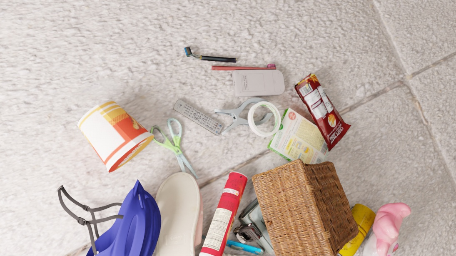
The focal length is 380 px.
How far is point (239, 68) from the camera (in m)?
1.053
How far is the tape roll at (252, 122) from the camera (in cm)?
102.4
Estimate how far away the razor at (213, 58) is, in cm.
102.5
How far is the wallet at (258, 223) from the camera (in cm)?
99.2
